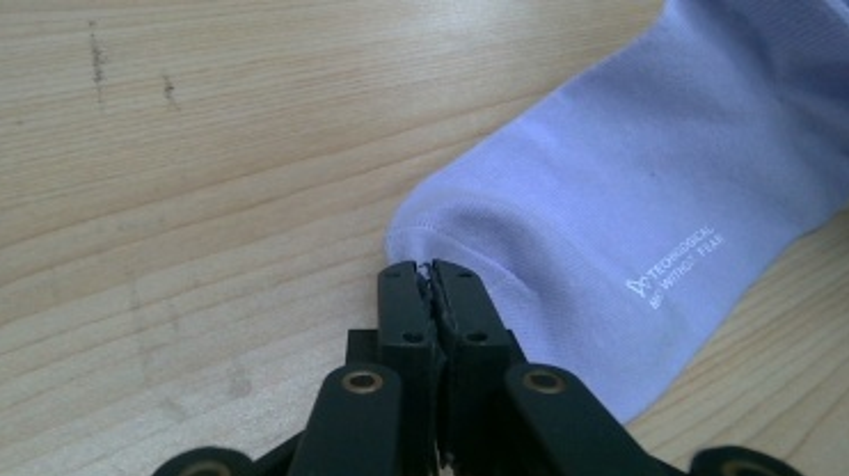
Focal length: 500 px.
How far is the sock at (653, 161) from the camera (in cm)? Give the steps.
Physical size ≈ 8.3 cm
Edge pixels: (571, 81), (762, 268)
Size in the image = √((762 - 571)² + (268 - 81)²) = 267 px
Distance = focal length × physical size / size in the image = 500 × 8.3 / 267 = 15.5 cm
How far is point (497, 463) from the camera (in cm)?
7.7
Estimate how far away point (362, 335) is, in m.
0.092
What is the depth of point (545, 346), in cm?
11.3
